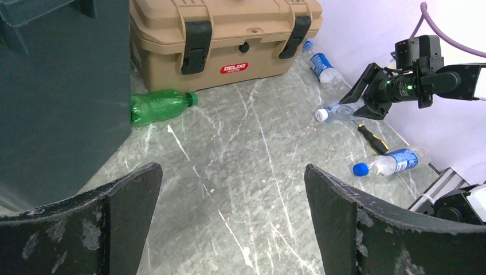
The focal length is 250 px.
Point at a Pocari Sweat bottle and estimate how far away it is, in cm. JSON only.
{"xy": [328, 74], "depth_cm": 75.3}
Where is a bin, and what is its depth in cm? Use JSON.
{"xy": [211, 43], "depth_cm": 46.7}
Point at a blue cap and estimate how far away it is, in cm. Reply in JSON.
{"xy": [360, 168], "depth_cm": 57.3}
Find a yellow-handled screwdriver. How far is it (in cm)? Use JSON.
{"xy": [377, 143], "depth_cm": 65.6}
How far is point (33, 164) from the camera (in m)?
0.277
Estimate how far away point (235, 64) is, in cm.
59.0
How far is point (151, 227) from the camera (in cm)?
41.0
